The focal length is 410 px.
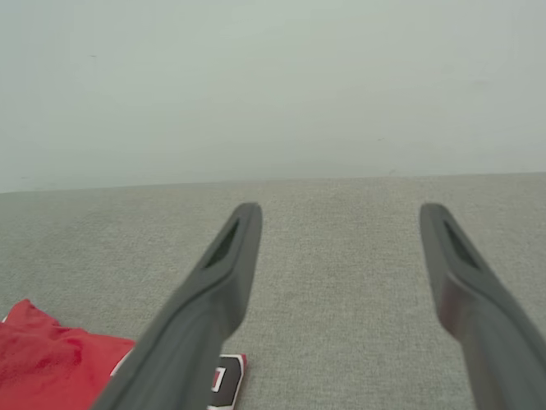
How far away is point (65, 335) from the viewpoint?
1.088 ft

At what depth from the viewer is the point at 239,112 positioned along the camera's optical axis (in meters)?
0.716

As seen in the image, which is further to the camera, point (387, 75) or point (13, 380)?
point (387, 75)

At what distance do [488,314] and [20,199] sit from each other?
708 mm

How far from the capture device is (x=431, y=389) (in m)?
0.245

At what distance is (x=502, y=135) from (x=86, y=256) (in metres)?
0.622

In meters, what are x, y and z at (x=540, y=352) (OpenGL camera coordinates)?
(0.044, -0.024, -0.060)

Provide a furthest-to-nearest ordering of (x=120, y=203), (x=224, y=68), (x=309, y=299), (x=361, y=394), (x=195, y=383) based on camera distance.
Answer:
(x=224, y=68) → (x=120, y=203) → (x=309, y=299) → (x=361, y=394) → (x=195, y=383)

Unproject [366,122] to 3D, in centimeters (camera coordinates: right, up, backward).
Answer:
(16.0, 14.2, -66.8)

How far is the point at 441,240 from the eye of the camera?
0.086 metres

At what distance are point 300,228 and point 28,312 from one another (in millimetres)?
243

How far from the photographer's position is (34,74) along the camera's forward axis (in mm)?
781

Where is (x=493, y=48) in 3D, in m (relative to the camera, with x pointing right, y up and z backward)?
(0.335, 0.239, -0.559)

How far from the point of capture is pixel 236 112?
717mm

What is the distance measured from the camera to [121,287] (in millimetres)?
389

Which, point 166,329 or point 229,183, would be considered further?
point 229,183

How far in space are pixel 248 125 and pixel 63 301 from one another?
431mm

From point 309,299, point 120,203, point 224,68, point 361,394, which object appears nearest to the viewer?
point 361,394

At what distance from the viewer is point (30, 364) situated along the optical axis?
11.18 inches

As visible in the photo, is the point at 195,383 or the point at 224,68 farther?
the point at 224,68

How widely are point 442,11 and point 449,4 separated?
1.4cm

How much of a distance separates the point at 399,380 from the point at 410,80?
0.498m

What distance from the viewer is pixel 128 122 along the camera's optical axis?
2.572ft
